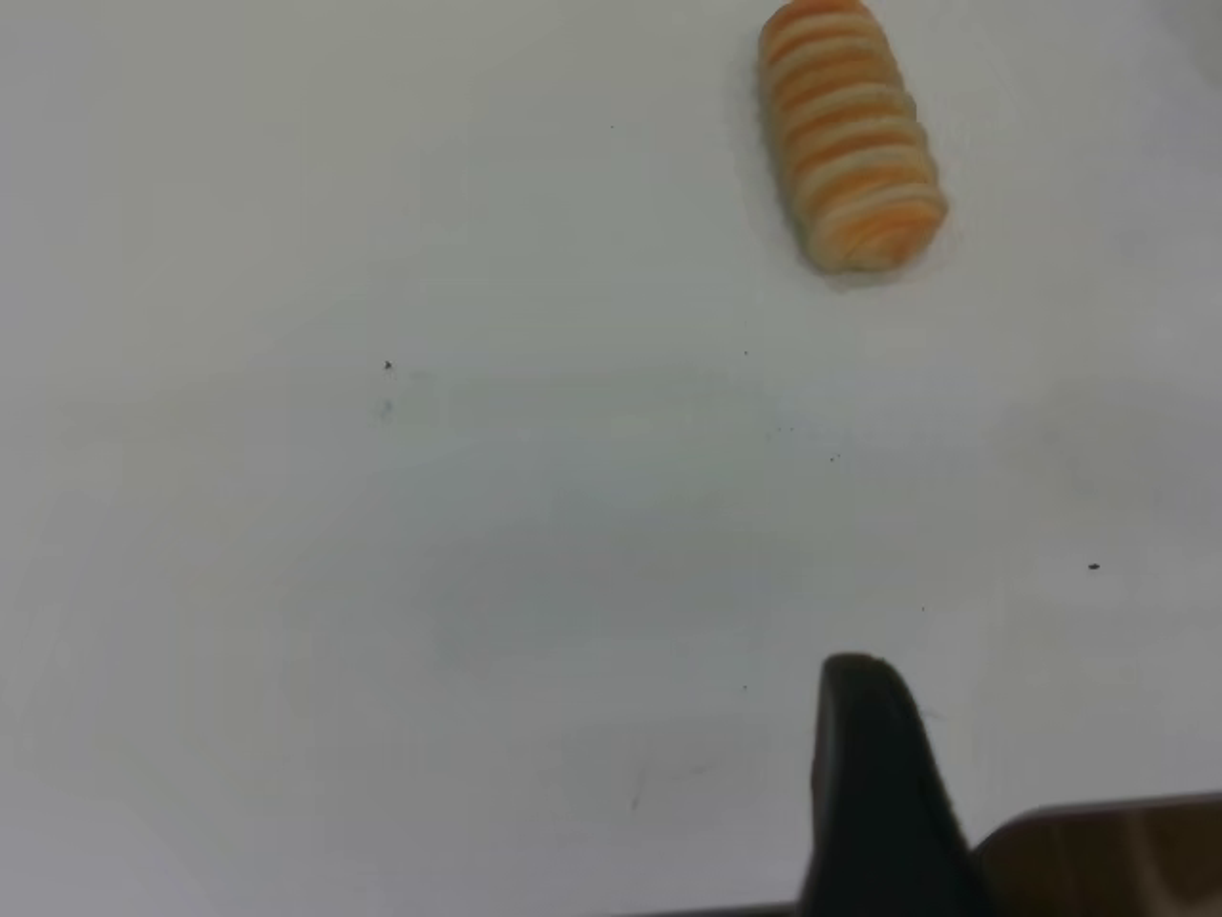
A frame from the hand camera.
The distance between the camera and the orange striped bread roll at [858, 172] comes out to 0.50 metres.
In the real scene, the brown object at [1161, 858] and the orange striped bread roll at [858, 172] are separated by 0.29 metres, point to point.
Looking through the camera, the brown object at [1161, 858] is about 0.42 metres away.
